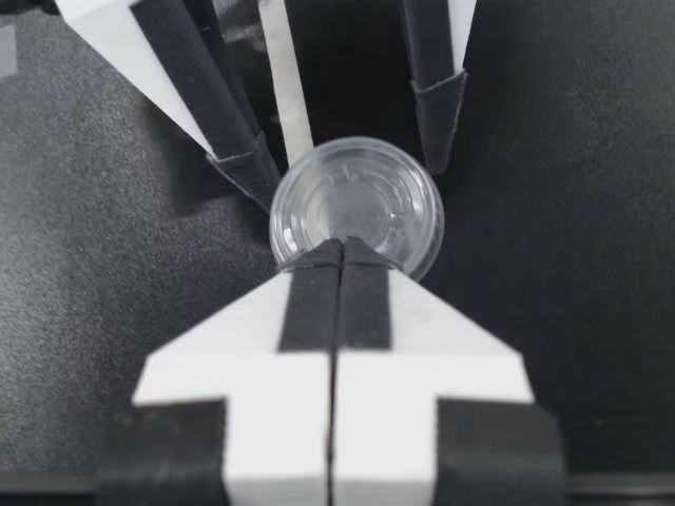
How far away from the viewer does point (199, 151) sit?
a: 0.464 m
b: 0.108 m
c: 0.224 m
c
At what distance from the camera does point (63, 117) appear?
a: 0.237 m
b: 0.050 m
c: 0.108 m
a
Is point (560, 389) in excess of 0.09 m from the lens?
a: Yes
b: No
a
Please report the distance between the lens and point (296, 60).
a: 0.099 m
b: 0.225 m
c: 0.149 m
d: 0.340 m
b
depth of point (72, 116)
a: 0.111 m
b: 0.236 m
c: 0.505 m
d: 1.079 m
b
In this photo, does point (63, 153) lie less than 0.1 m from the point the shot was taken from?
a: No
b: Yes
a
